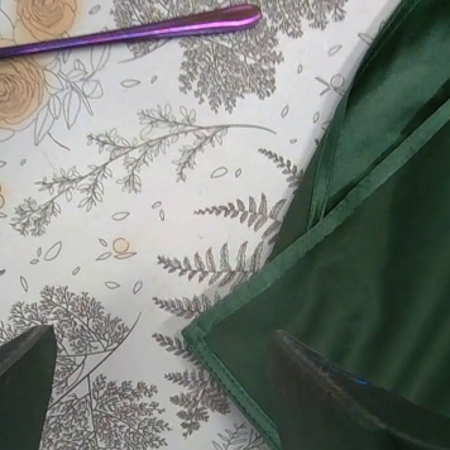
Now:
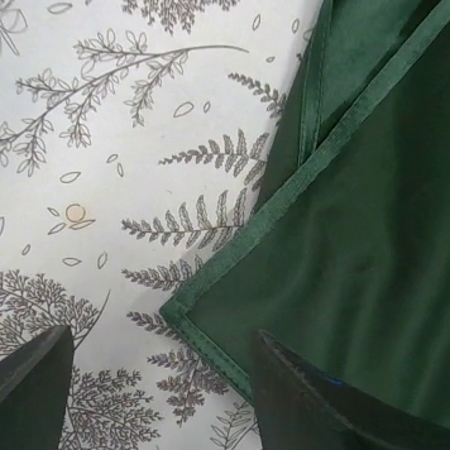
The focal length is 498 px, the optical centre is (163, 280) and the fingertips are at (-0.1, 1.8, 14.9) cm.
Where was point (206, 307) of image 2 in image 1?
[220, 335]
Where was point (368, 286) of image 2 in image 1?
[357, 334]
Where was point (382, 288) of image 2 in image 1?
[369, 337]
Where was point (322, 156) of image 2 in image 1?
[329, 222]
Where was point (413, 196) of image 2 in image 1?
[401, 264]
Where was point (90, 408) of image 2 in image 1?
[110, 413]
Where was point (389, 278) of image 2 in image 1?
[376, 329]
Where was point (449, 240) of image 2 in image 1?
[427, 304]
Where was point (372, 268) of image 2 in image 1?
[362, 320]
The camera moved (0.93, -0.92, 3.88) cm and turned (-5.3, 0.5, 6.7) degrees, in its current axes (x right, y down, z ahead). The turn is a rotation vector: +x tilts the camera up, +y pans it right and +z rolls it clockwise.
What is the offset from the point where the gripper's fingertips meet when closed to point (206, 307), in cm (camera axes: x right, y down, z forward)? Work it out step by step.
Match in image 1: (220, 335)
Lens distortion: small
Corrected for the turn = (220, 335) rotated by (5.3, -0.5, -6.7) degrees = (219, 282)
Shift in y = 282 - 307 = -25 px
Pixels from centre = 282 - 280 = 2 px
Depth = (focal length · move down - pixels from centre · move ahead) / shift = (498 · (-0.92) - 2 · 3.88) / (-25) = (-458.16 - 7.76) / (-25) = -465.92 / (-25) = 18.6 cm
Right of the camera = (x - centre x) · depth / focal length = (206 - 163) · 18.6 / 498 = 1.6 cm
Down from the camera = (y - centre y) · depth / focal length = (307 - 280) · 18.6 / 498 = 1.0 cm
Offset = (right, down, depth) - fingertips = (1.6, 1.0, 18.6) - (-0.1, 1.8, 14.9) = (1.7, -0.8, 3.7) cm
Would closing now pinch that exact spot? no
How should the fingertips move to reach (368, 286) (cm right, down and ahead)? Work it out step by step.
Match in image 1: (357, 334)
Lens distortion: small
Corrected for the turn = (357, 334) rotated by (5.3, -0.5, -6.7) degrees = (354, 265)
Shift in y = 265 - 286 = -21 px
Pixels from centre = 265 - 280 = -15 px
Depth = (focal length · move down - pixels from centre · move ahead) / shift = (498 · (-0.92) - (-15) · 3.88) / (-21) = (-458.16 - (-58.2)) / (-21) = -399.96 / (-21) = 19.0 cm
Right of the camera = (x - centre x) · depth / focal length = (368 - 163) · 19.0 / 498 = 7.8 cm
Down from the camera = (y - centre y) · depth / focal length = (286 - 280) · 19.0 / 498 = 0.2 cm
Offset = (right, down, depth) - fingertips = (7.8, 0.2, 19.0) - (-0.1, 1.8, 14.9) = (7.9, -1.6, 4.1) cm
Would closing now pinch that exact spot? no
